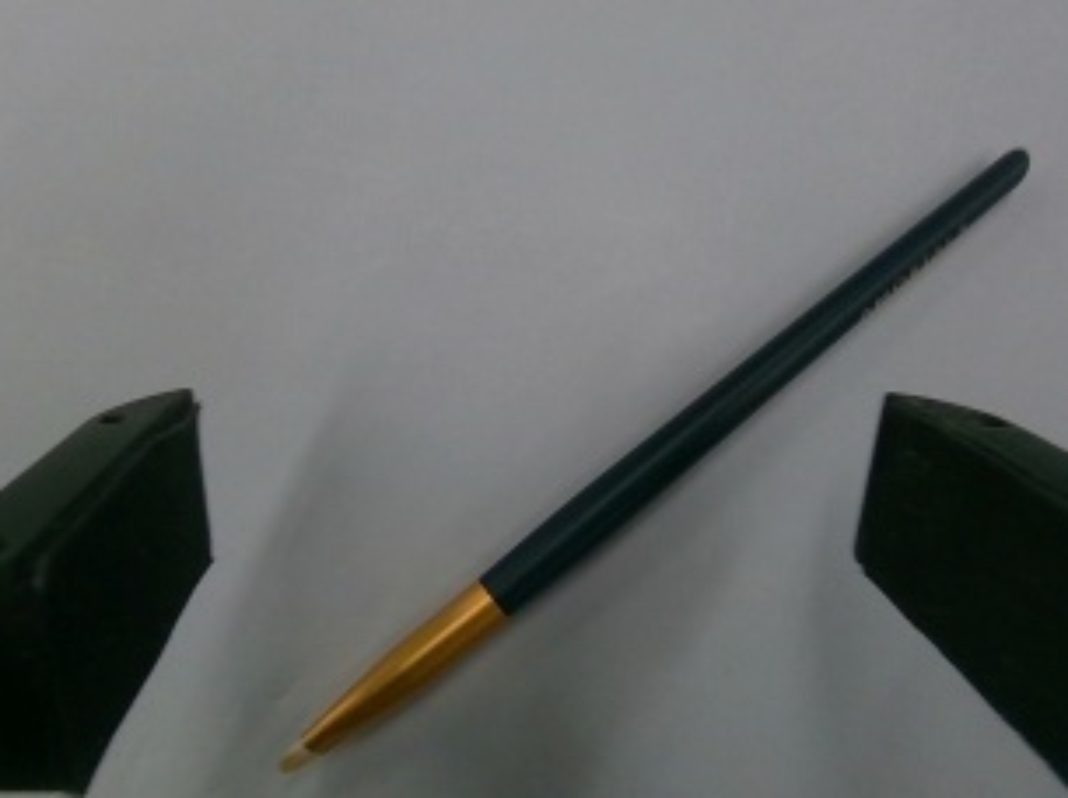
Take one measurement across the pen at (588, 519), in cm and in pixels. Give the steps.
Physical size ≈ 15.1 cm
Edges: (286, 765), (1028, 163)
Size in the image = √((1028 − 286)² + (765 − 163)²) = 955 px
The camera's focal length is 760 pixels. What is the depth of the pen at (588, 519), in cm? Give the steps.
Depth = focal length × physical size / size in the image = 760 × 15.1 / 955 = 12.0 cm
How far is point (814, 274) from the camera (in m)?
0.124
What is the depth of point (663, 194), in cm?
12.7
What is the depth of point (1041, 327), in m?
0.120
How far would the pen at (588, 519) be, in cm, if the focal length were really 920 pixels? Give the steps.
Depth = focal length × physical size / size in the image = 920 × 15.1 / 955 = 14.5 cm
